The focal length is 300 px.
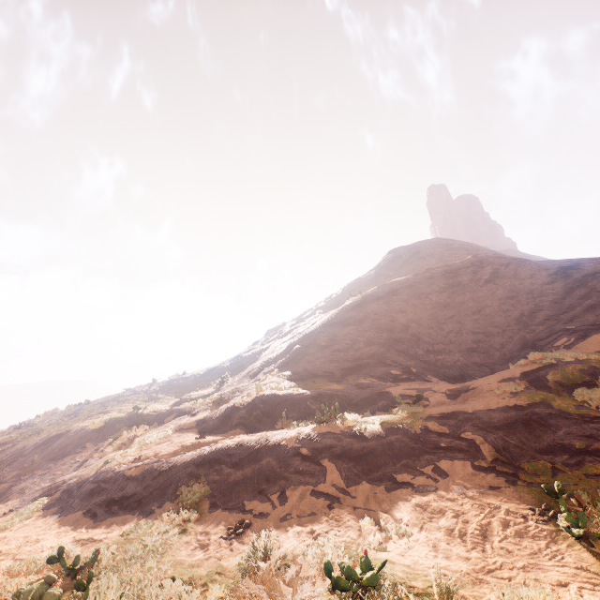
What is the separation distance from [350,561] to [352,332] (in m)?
12.1

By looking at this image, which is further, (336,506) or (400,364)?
(400,364)

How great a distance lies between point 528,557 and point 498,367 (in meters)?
10.1

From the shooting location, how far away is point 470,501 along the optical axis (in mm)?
4637

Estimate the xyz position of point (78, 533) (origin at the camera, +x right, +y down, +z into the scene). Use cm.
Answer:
(-513, 541, 694)

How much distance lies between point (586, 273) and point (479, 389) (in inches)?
415

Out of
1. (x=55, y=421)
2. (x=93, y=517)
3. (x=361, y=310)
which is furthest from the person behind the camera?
(x=55, y=421)

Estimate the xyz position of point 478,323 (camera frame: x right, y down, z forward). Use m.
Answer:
(8.57, 1.15, 14.39)

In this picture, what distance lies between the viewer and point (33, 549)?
6.55 meters

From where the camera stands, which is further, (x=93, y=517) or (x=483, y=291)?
(x=483, y=291)

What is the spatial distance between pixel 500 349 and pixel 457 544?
443 inches

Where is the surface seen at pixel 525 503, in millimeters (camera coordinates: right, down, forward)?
(3317, 3000, 4414)

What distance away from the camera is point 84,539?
660 cm

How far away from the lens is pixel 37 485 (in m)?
11.8

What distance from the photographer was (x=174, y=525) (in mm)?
5969

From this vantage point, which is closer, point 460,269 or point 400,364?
point 400,364

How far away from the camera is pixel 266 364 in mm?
18047

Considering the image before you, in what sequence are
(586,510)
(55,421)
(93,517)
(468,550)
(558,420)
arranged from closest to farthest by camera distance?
1. (468,550)
2. (586,510)
3. (558,420)
4. (93,517)
5. (55,421)

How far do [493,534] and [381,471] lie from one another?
7.25 feet

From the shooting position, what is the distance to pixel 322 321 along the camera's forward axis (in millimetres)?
19047

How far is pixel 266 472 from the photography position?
22.1 feet

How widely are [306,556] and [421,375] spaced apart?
8700 millimetres

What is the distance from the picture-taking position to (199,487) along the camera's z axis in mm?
7227
